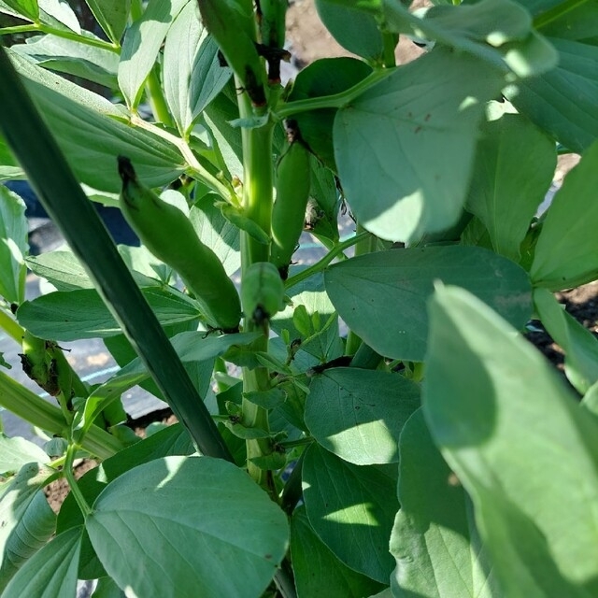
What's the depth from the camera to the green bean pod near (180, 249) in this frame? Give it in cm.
approx. 40.6 cm
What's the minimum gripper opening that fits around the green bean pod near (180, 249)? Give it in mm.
approx. 18 mm
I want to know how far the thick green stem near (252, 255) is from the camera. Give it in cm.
approx. 46.1 cm
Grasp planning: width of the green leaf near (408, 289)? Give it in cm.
approx. 5.1 cm
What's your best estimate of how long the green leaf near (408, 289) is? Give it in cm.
approx. 8.8 cm
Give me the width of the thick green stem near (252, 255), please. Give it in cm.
approx. 1.1 cm
